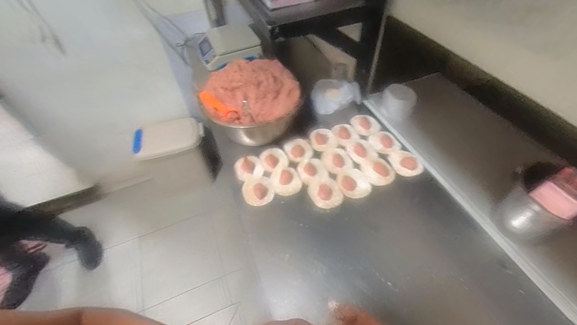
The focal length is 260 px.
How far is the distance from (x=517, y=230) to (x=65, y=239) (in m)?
1.79

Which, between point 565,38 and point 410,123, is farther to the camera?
point 410,123

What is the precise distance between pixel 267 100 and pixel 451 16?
427mm

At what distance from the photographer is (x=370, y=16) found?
66.0 centimetres

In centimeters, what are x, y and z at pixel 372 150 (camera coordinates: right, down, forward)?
(22.9, -3.2, 71.9)

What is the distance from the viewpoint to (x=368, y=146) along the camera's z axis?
2.387 feet

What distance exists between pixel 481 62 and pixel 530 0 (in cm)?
11.6

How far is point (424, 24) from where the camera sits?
1.895ft

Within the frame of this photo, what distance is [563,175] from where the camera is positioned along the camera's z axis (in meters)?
0.51

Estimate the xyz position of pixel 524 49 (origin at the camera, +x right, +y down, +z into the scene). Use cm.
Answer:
(38.7, -18.5, 43.4)

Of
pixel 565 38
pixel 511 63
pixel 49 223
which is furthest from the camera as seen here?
pixel 49 223

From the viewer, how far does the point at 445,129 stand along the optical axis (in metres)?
0.75

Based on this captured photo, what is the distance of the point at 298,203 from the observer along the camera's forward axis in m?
0.64

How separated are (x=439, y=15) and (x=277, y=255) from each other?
0.60 meters

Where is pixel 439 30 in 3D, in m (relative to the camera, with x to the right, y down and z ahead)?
(0.315, -0.276, 0.554)

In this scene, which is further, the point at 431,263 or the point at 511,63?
the point at 431,263

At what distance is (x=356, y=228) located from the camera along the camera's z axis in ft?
1.90

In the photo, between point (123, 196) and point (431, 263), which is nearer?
point (431, 263)

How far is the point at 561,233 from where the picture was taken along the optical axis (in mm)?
490

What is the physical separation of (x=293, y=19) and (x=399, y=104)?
39.0 centimetres

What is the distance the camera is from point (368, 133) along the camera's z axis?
0.76 m

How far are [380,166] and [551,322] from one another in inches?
16.26

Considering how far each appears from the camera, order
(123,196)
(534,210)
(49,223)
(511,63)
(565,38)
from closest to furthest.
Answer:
(565,38) < (511,63) < (534,210) < (49,223) < (123,196)
